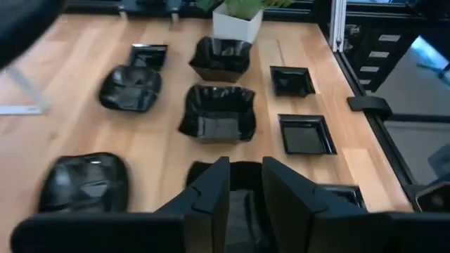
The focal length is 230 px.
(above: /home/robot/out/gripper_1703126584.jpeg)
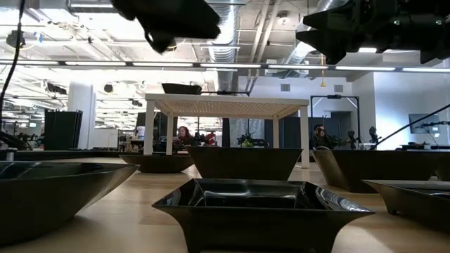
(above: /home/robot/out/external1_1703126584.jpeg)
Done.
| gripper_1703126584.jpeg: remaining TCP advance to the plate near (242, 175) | 5 in |
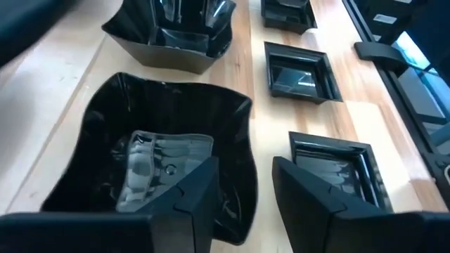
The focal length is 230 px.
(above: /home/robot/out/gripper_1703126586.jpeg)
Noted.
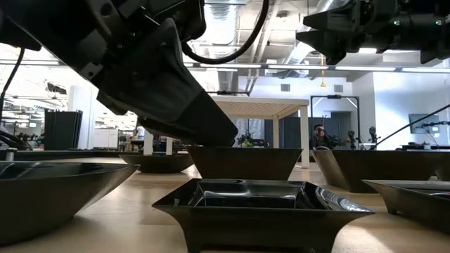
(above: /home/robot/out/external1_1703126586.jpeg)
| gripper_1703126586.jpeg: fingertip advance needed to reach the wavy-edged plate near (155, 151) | 1 in |
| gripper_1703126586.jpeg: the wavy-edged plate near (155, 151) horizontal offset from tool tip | left by 2 in |
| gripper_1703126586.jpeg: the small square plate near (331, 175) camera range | 6 in |
